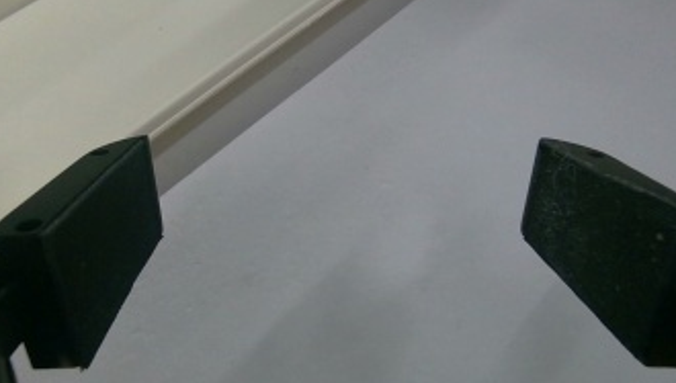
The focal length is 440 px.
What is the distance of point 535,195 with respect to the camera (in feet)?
0.324

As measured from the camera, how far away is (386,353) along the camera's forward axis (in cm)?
12.8

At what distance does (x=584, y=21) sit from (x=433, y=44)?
6.7 centimetres

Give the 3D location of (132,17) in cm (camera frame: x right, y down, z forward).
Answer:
(-11.8, -10.0, 24.1)

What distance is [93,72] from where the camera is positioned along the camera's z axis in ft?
0.709

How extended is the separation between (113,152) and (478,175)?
0.392 feet

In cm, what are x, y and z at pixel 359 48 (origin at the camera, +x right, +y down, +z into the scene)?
(1.0, -6.7, 20.5)

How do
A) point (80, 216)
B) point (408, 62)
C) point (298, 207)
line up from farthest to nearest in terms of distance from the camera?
point (408, 62) → point (298, 207) → point (80, 216)

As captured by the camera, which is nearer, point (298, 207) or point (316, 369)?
point (316, 369)

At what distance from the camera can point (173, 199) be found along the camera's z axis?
6.57 inches

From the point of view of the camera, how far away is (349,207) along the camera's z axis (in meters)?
0.157

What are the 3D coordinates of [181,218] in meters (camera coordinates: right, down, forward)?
(-0.058, 0.010, 0.162)

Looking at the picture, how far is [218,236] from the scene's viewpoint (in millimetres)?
155

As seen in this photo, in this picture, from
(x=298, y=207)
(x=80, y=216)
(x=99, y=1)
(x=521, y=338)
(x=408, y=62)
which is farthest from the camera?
(x=99, y=1)

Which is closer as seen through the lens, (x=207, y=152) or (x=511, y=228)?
(x=511, y=228)

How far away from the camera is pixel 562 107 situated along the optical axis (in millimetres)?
173

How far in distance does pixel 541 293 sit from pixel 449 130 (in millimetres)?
67

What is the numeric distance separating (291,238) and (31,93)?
16.6 cm

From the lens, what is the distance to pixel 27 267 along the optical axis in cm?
6.3

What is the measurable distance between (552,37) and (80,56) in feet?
0.765

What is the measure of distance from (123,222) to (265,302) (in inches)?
2.66

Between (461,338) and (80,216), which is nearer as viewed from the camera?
(80,216)

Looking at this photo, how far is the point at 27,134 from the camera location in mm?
196
